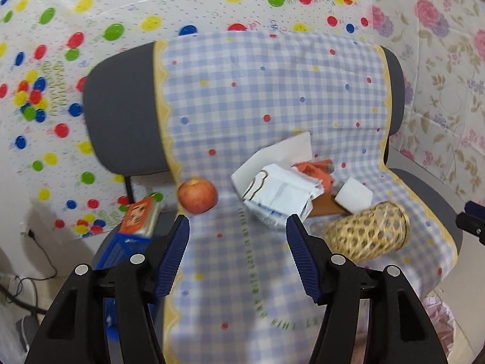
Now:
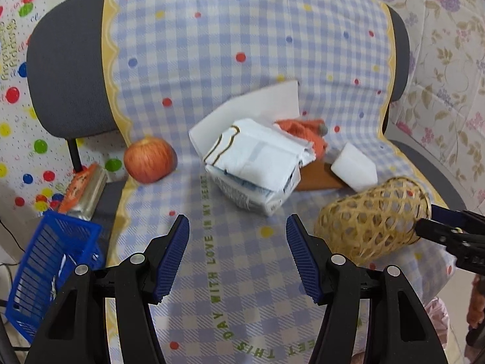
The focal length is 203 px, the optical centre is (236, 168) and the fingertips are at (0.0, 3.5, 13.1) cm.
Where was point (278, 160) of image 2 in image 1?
[296, 195]
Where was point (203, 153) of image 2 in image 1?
[242, 191]
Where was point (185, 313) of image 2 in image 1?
[233, 302]
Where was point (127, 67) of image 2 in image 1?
[180, 124]
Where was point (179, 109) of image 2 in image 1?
[221, 157]
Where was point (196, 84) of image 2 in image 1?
[234, 139]
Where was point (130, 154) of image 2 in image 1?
[183, 191]
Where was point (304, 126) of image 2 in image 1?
[315, 167]
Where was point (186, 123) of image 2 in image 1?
[226, 168]
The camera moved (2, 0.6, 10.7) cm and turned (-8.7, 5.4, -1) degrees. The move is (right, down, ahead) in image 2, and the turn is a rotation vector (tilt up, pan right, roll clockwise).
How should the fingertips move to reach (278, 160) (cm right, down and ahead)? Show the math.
In image 1: (296, 195)
Lens distortion: small
Without the rotation = (296, 195) rotated by (8.7, -5.4, 1) degrees = (275, 165)
Shift in y = 165 - 160 = 5 px, too small to triangulate
Depth by eye ≈ 22.9 cm
Right of the camera = (x - centre x) × depth / focal length = (278 - 236) × 22.9 / 203 = 4.7 cm
Down from the camera = (y - centre y) × depth / focal length = (160 - 168) × 22.9 / 203 = -0.9 cm
From the fingertips = (right, down, depth) - fingertips = (4.7, -0.9, 22.9) - (0.0, 3.5, 13.1) = (4.7, -4.4, 9.8) cm
Between the fingers? no
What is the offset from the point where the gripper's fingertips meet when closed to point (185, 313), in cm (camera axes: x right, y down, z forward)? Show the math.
In image 1: (233, 302)
Lens distortion: too large to triangulate
Depth by eye ≈ 16.0 cm
Right of the camera ≈ -5.1 cm
Down from the camera ≈ 14.5 cm
From the fingertips = (right, down, depth) - fingertips = (-5.1, 14.5, 16.0) - (0.0, 3.5, 13.1) = (-5.1, 11.0, 2.9) cm
Between the fingers? no
